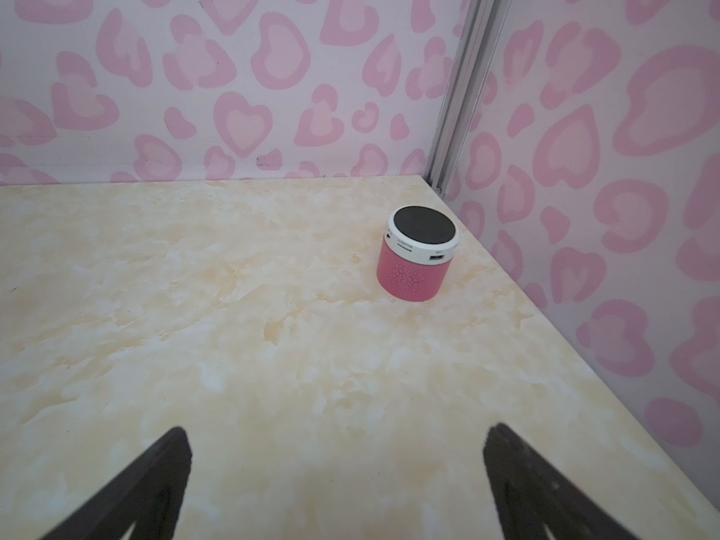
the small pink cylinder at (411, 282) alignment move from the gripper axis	Right: 2.7in / down: 1.4in.
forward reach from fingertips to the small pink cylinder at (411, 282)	6.4in.
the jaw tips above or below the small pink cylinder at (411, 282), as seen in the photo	Below.
